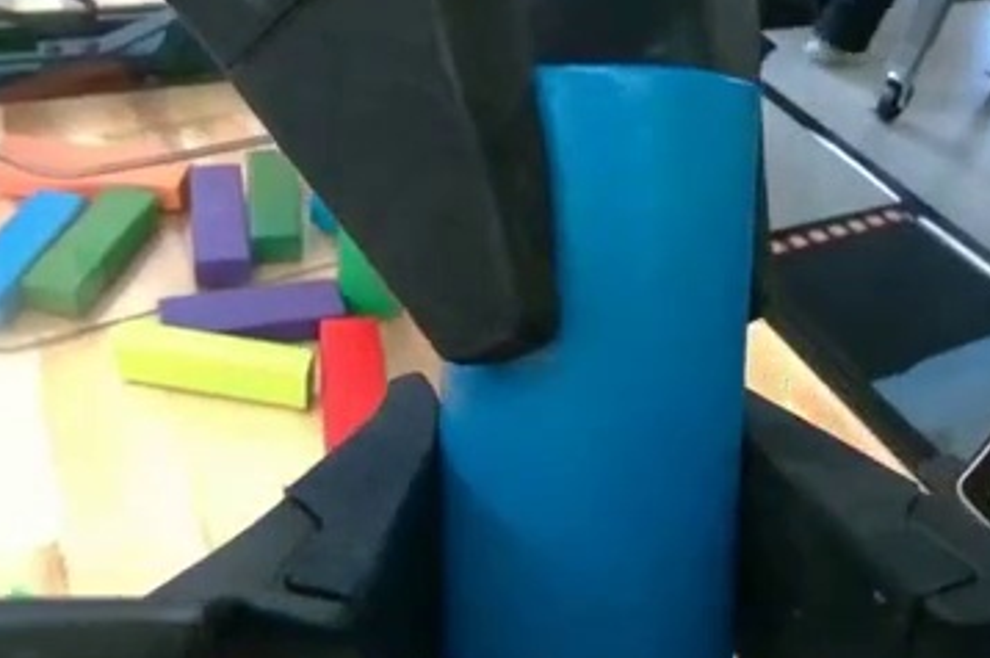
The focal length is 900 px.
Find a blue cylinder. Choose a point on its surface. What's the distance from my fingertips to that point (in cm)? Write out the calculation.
Where the fingertips would meet: pixel (567, 428), depth ≈ 11.0 cm
Blue cylinder: pixel (590, 429), depth ≈ 7.7 cm
Ahead = object depth − fingertip depth = 7.7 − 11.0 = -3.3 cm
Right of the fingertips ≈ -0.1 cm
Down from the fingertips ≈ -0.5 cm
Total distance = √(ahead² + right² + down²) = √((-3.3)² + (-0.1)² + (-0.5)²) = 3.3 cm
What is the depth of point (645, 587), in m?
0.078
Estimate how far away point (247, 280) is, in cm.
39.6
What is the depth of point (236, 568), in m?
0.062
